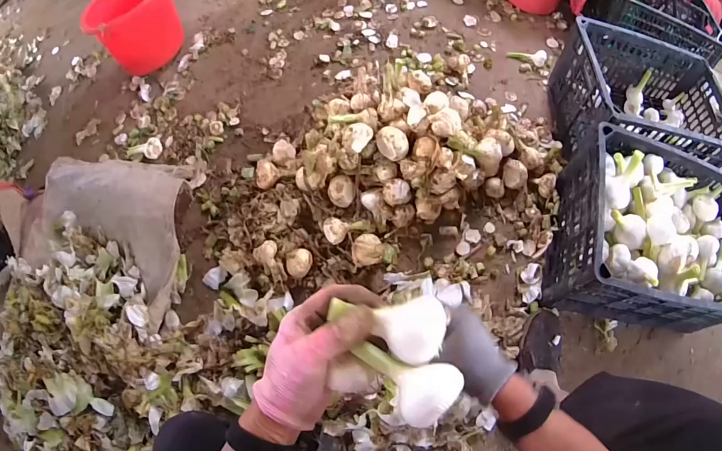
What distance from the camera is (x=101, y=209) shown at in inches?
31.02

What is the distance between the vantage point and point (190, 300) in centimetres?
75.0

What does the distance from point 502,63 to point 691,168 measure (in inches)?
22.76

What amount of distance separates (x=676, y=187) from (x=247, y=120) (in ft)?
3.221

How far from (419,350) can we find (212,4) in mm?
1326

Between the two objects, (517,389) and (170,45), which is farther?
(170,45)

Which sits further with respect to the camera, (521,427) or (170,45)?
(170,45)

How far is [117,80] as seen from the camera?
3.337 ft

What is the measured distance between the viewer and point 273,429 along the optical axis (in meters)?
0.267

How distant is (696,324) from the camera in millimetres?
595

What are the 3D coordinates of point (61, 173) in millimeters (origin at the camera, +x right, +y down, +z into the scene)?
(-847, -122, 835)

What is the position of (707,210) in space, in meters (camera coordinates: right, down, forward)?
(0.696, -0.013, 0.545)

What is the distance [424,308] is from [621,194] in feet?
1.614

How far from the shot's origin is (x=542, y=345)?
24.35 inches

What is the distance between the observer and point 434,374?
265mm

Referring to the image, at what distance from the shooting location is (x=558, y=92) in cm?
84.4

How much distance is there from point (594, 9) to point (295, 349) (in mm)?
1293

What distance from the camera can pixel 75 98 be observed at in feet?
3.310

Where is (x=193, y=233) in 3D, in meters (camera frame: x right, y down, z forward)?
(-0.373, 0.022, 0.804)

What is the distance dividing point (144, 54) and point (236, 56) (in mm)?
277
